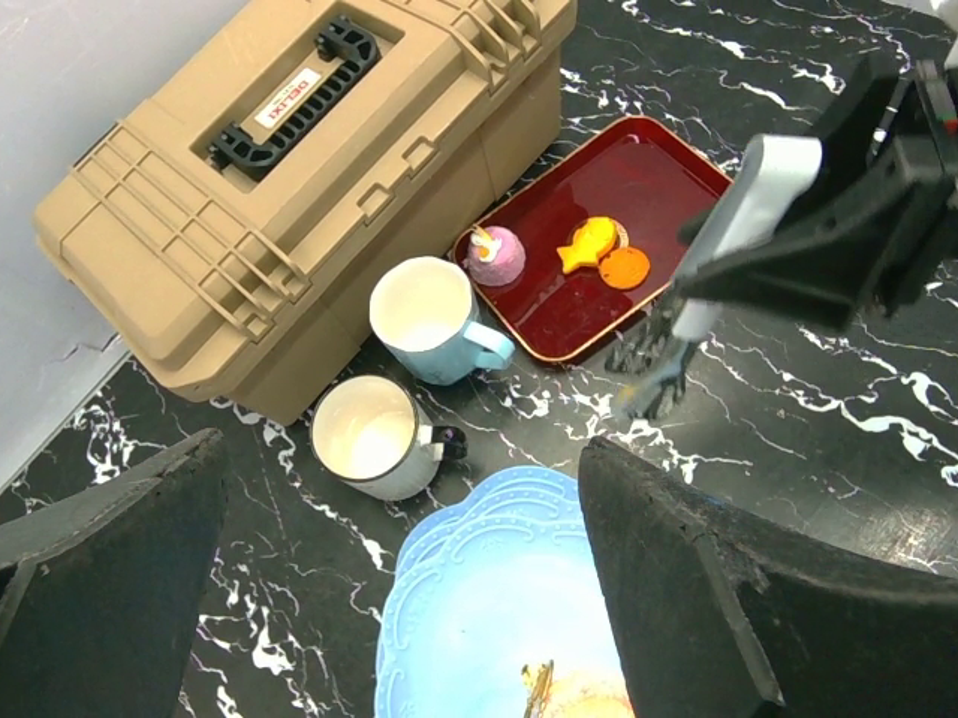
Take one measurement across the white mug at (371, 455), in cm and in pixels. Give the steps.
Actual span ≈ 8.0 cm
Edges: (349, 486), (412, 400)
Apparent span = √((412 − 349)² + (486 − 400)²) = 107 px
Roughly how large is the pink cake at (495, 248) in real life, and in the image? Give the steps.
Actual span ≈ 5.5 cm
Edges: (495, 226), (495, 286)
Apparent span = 286 − 226 = 60 px
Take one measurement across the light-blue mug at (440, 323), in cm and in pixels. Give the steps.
Actual span ≈ 7.5 cm
Edges: (395, 355), (475, 300)
Apparent span = √((475 − 395)² + (355 − 300)²) = 97 px
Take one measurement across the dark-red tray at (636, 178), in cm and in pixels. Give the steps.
Actual span ≈ 24.1 cm
Edges: (495, 313), (706, 160)
Apparent span = √((706 − 495)² + (313 − 160)²) = 261 px
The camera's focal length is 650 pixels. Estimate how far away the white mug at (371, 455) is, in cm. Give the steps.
Distance from the camera = focal length × actual span ÷ apparent span = 650 × 8.0 ÷ 107 = 48.6 cm
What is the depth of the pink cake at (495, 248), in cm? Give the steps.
Distance from the camera = focal length × actual span ÷ apparent span = 650 × 5.5 ÷ 60 = 59.6 cm
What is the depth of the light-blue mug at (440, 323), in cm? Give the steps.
Distance from the camera = focal length × actual span ÷ apparent span = 650 × 7.5 ÷ 97 = 50.3 cm
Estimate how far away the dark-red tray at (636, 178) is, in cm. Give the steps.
Distance from the camera = focal length × actual span ÷ apparent span = 650 × 24.1 ÷ 261 = 60.0 cm
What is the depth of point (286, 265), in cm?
45.8
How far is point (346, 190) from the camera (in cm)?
46.7
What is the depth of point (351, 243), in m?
0.475
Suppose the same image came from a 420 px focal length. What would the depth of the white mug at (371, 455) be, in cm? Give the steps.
Distance from the camera = focal length × actual span ÷ apparent span = 420 × 8.0 ÷ 107 = 31.4 cm
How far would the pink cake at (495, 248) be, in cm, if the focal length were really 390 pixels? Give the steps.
Distance from the camera = focal length × actual span ÷ apparent span = 390 × 5.5 ÷ 60 = 35.8 cm
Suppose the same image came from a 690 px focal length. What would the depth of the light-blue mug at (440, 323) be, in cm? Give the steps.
Distance from the camera = focal length × actual span ÷ apparent span = 690 × 7.5 ÷ 97 = 53.4 cm
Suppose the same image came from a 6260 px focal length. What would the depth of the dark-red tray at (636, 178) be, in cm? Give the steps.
Distance from the camera = focal length × actual span ÷ apparent span = 6260 × 24.1 ÷ 261 = 578.0 cm
